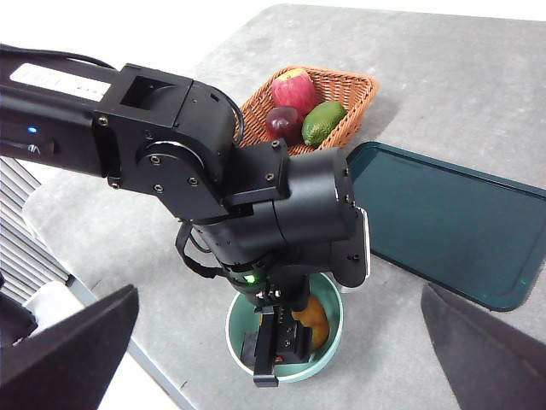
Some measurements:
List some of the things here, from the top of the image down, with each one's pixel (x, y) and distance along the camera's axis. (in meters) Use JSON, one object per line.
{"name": "red apple", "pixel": [294, 88], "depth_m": 0.597}
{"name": "brown wicker basket", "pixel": [355, 92], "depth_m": 0.592}
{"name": "red apple", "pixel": [285, 122], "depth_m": 0.566}
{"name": "green avocado", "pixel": [317, 125], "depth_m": 0.548}
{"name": "dark green tray", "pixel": [480, 237], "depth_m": 0.430}
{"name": "orange fruit", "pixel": [313, 316], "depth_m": 0.374}
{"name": "light green bowl", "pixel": [241, 318], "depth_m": 0.408}

